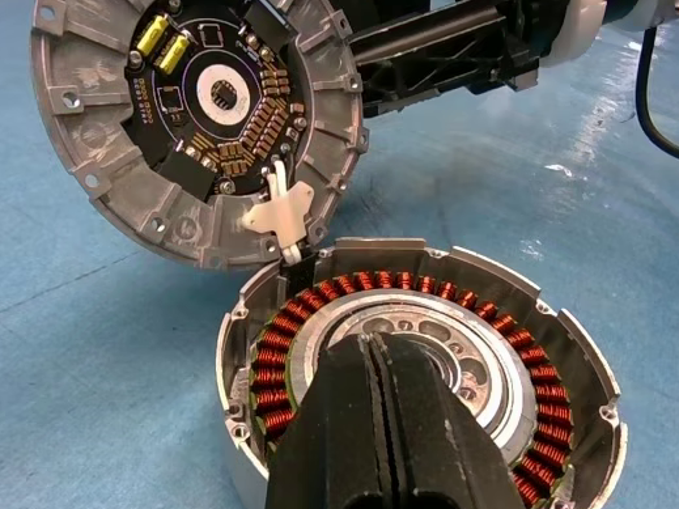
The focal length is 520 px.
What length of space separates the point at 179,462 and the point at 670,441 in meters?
0.143

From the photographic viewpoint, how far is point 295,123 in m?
0.152

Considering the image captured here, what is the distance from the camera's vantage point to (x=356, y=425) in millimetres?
69

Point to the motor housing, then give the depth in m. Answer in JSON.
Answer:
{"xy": [505, 385], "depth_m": 0.128}

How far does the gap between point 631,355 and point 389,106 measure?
0.119 metres

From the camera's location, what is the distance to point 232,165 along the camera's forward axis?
0.455ft

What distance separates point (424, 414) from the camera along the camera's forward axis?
0.071m

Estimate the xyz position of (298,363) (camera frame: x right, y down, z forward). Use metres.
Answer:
(-0.010, 0.026, 0.123)

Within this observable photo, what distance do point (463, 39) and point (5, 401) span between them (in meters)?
0.169

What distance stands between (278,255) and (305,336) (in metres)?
0.025

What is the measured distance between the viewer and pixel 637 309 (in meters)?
0.198

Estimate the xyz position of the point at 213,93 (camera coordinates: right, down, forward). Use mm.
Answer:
(-33, -42, 137)

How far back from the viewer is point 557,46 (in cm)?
18.0

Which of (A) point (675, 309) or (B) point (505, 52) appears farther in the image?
(A) point (675, 309)

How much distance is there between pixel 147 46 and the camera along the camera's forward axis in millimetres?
123

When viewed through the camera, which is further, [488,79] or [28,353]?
[488,79]

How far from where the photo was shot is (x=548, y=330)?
0.141 metres

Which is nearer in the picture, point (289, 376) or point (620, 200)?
point (289, 376)
